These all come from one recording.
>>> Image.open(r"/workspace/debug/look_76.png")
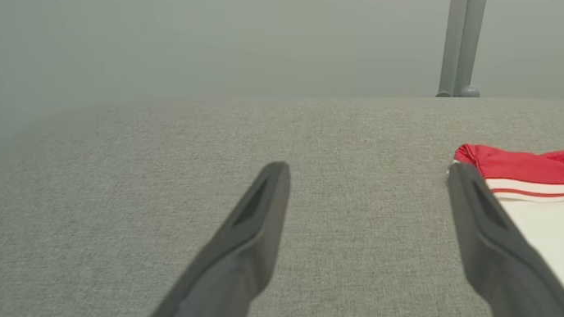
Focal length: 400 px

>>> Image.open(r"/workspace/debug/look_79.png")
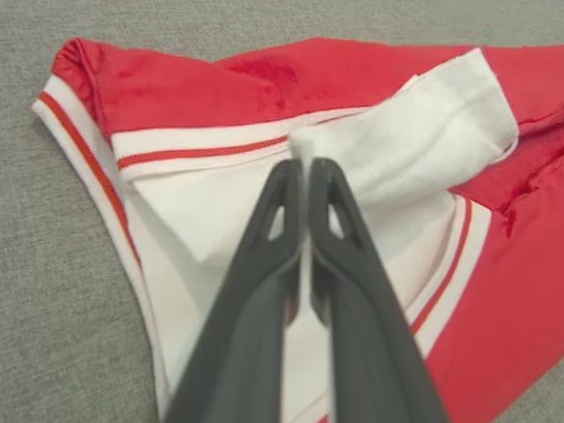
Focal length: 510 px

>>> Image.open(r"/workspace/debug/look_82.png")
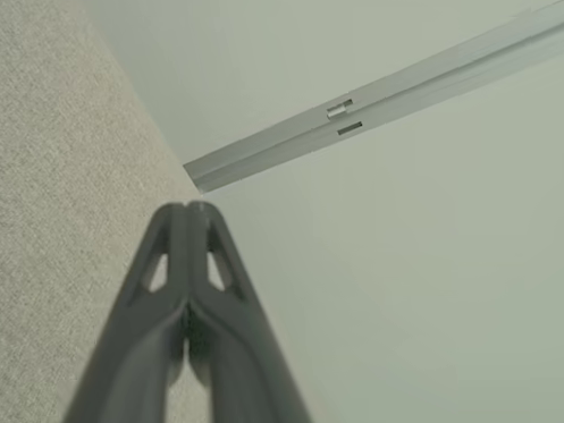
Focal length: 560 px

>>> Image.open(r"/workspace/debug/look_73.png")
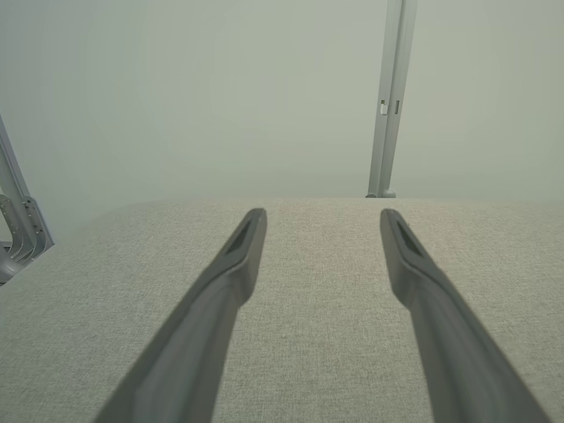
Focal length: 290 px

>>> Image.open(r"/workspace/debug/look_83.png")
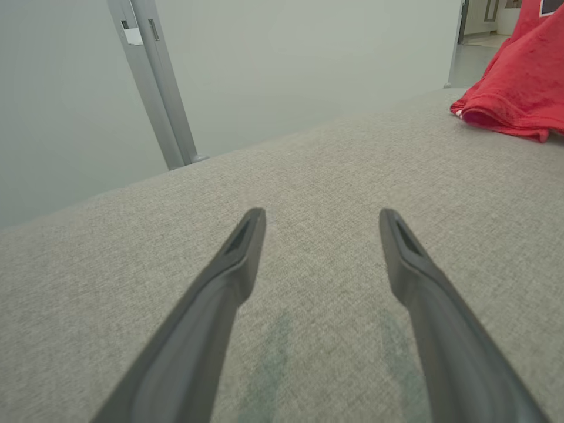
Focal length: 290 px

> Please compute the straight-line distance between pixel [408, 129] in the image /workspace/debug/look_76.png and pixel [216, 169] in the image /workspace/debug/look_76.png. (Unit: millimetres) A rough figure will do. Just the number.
179
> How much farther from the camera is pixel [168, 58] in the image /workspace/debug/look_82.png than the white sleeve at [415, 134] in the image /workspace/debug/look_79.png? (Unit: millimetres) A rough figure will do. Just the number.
578
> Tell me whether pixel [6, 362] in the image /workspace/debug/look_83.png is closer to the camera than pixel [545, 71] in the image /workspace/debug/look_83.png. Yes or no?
yes
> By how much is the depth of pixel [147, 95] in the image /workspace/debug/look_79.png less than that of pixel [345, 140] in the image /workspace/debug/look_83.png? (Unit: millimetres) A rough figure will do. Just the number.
120
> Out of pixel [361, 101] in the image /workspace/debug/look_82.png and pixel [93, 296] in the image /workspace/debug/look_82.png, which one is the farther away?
pixel [361, 101] in the image /workspace/debug/look_82.png
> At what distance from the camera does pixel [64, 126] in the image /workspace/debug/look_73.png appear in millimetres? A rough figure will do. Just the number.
792
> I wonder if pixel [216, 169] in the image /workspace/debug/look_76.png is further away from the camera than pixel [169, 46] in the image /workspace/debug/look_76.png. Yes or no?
no
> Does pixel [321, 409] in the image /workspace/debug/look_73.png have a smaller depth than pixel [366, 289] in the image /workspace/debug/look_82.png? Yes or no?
yes
